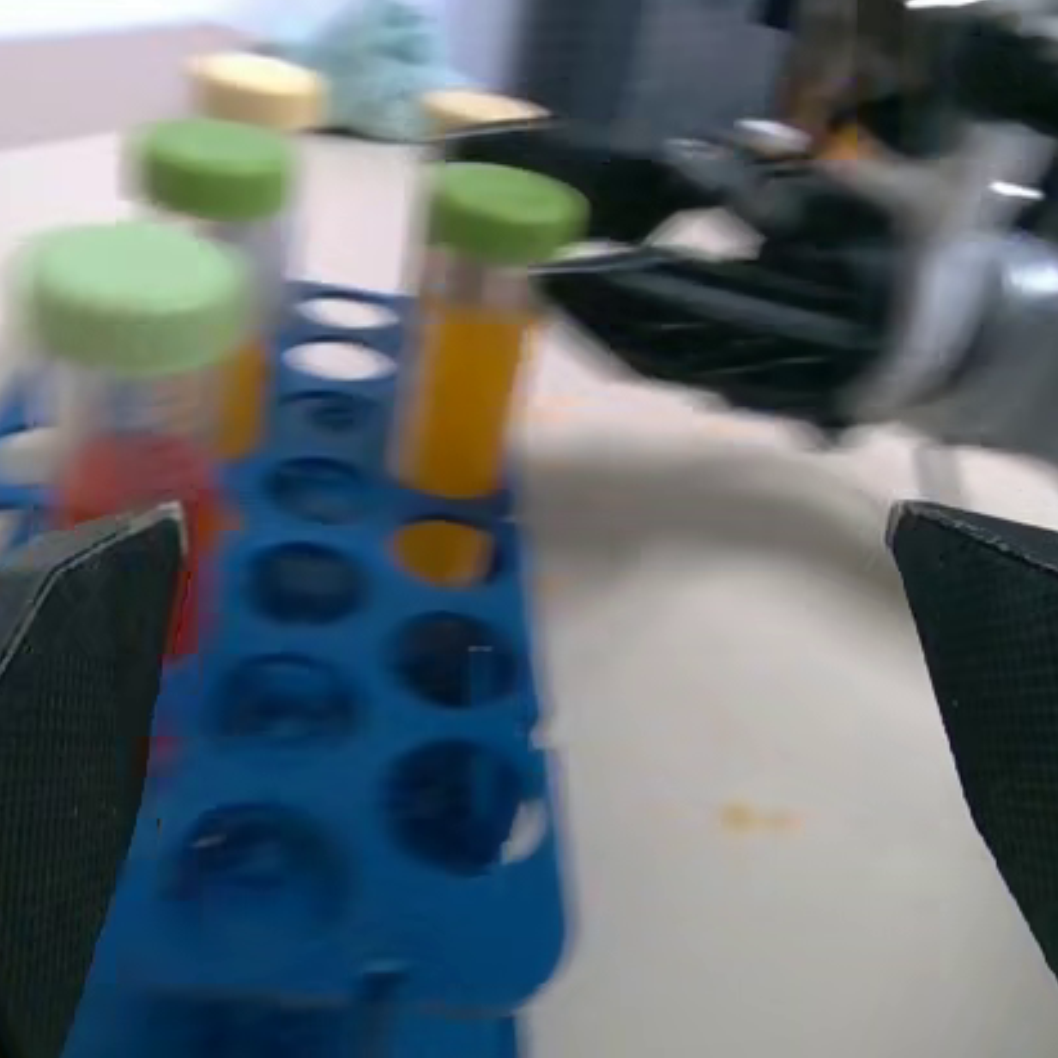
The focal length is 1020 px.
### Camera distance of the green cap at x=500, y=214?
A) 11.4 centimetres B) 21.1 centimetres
B)

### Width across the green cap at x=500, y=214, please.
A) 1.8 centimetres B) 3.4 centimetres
B)

